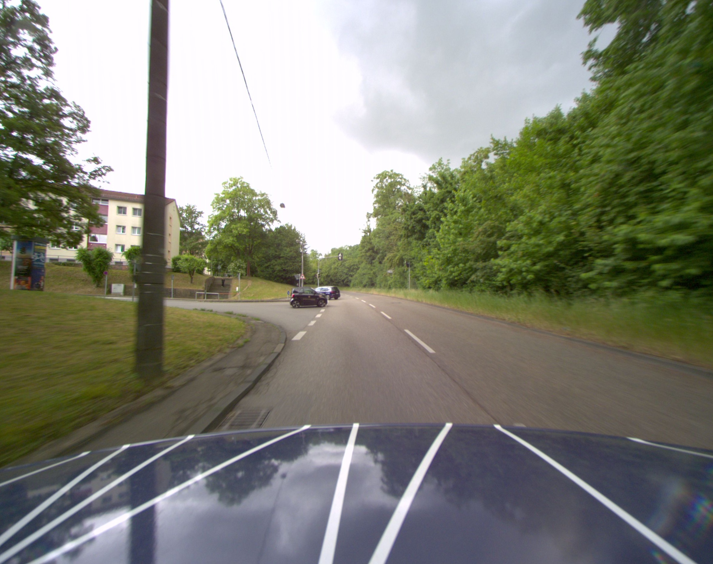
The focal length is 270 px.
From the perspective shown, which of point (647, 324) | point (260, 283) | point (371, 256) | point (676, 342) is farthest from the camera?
point (260, 283)

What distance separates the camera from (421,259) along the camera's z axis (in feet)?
76.0

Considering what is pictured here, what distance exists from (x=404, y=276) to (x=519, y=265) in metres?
21.1

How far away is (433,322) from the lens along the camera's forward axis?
1114 centimetres

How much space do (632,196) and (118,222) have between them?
52705 millimetres

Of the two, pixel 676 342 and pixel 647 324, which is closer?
pixel 676 342

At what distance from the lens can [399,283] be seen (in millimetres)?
30765

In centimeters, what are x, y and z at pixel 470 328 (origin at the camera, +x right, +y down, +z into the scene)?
(393, 159, 943)

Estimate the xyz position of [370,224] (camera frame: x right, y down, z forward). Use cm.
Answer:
(341, -1407, 6731)

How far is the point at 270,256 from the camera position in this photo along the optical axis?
59123 mm

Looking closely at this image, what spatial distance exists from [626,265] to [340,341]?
7449 millimetres

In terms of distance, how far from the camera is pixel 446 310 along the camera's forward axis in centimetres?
1441

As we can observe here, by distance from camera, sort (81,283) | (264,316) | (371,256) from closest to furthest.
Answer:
(264,316), (81,283), (371,256)

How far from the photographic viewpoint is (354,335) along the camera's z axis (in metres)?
9.07

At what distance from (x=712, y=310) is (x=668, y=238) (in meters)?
1.81

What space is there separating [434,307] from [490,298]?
5680 mm

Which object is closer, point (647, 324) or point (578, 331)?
point (647, 324)

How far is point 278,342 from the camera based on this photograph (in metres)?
7.96

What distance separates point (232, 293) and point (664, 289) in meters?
38.8

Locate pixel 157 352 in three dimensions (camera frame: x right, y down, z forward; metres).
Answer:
(-3.04, 1.08, 4.17)

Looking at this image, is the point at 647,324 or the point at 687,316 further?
the point at 647,324

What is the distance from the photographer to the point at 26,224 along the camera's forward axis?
12.0 meters

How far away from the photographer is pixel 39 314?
7.39 meters
